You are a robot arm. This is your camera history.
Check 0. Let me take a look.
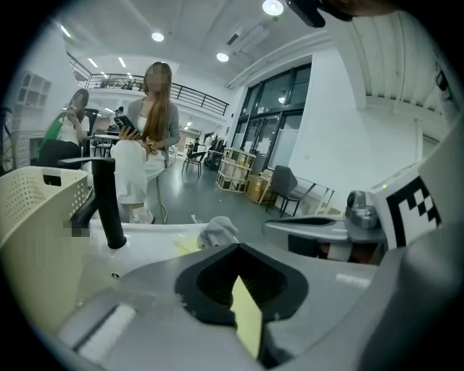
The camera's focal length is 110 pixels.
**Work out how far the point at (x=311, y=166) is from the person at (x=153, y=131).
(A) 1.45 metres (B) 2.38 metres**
B

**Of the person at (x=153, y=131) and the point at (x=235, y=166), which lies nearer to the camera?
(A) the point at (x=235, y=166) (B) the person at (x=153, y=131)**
B

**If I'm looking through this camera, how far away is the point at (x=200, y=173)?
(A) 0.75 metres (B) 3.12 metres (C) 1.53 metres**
B

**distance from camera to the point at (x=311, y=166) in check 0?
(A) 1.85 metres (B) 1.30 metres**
A

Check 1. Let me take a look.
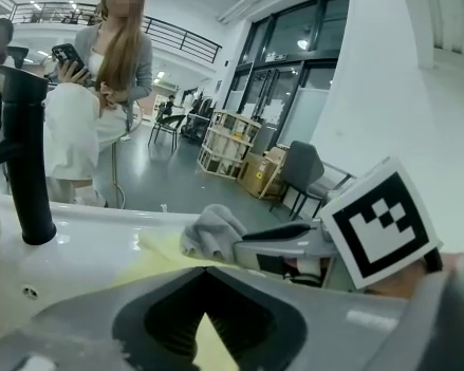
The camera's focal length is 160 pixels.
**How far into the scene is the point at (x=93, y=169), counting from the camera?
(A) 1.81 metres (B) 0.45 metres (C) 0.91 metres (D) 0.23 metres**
B

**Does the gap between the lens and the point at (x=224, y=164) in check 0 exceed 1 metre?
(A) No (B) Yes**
B

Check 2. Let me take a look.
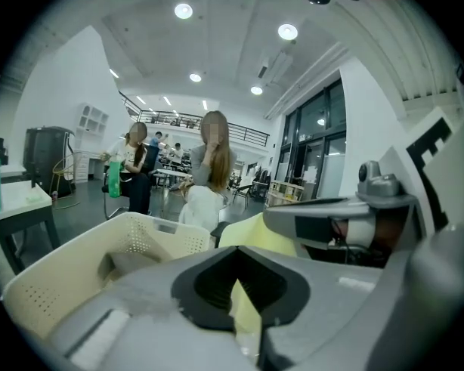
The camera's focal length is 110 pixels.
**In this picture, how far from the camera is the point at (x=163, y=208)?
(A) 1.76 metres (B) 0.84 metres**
A

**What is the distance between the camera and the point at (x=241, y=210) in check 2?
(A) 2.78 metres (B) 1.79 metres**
A

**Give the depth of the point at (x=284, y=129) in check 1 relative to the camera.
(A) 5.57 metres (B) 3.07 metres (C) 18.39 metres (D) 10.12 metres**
B

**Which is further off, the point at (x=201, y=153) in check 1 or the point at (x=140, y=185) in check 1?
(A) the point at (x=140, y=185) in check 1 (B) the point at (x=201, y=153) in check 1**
B

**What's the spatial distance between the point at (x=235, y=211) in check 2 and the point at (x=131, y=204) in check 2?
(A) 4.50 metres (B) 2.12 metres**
B

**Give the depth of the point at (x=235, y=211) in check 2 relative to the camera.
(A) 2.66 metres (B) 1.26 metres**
A

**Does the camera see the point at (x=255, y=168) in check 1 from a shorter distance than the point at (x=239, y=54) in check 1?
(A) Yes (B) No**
A

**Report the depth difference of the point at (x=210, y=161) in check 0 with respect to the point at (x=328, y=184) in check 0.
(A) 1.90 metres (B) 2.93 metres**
B

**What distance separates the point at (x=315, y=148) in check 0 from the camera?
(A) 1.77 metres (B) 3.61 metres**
A

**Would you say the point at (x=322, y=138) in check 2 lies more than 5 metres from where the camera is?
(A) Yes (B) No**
B

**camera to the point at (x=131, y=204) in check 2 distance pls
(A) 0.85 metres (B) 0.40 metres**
A

